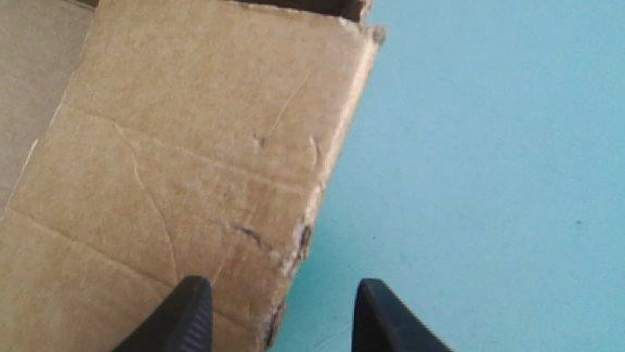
How far are you from the box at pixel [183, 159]? Measure from the fingertips. Estimated at 2.0 inches.
